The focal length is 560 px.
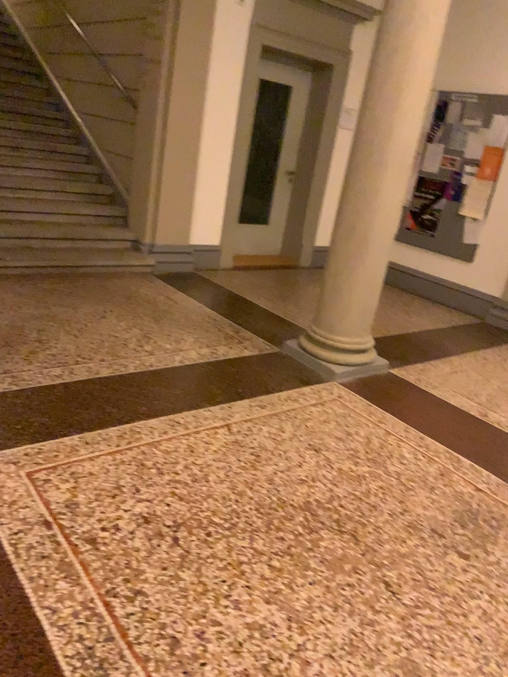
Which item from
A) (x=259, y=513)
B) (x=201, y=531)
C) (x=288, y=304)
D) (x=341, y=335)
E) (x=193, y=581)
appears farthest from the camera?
(x=288, y=304)

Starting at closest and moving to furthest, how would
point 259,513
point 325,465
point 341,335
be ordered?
point 259,513 → point 325,465 → point 341,335

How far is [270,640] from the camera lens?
165 centimetres

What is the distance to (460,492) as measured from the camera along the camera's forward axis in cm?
259

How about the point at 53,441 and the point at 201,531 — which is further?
the point at 53,441

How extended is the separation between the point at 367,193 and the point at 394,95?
0.55 m

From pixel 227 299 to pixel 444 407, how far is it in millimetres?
2101

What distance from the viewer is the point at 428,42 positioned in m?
3.11

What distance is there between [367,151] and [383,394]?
4.84 feet

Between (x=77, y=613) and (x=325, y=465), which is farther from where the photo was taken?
(x=325, y=465)

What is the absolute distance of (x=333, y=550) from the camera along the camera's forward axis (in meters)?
2.07

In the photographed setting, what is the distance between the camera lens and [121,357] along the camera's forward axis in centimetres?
337

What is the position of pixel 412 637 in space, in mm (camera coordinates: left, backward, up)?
(-497, -1758, -954)

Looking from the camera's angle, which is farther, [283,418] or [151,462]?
[283,418]

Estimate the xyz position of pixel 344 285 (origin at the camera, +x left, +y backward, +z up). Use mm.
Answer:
(-575, -3574, 288)

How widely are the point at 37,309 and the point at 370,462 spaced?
8.23ft

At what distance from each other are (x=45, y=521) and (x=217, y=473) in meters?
0.73

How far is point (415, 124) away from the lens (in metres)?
3.27

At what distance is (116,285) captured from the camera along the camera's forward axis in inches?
186

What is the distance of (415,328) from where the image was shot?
16.2ft

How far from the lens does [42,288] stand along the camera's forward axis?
14.4ft

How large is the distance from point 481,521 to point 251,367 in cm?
161

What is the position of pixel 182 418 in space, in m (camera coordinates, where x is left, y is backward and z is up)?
(0.35, -2.81, -0.43)
